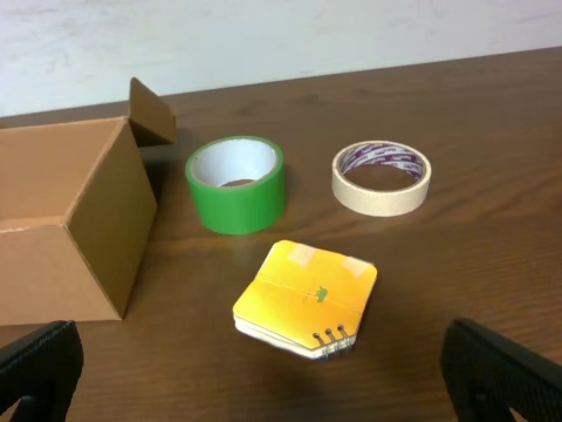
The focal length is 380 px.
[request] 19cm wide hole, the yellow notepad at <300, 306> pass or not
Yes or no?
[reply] yes
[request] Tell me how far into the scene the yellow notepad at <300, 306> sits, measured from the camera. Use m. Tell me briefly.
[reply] The yellow notepad at <300, 306> has a depth from the camera of 0.260m.
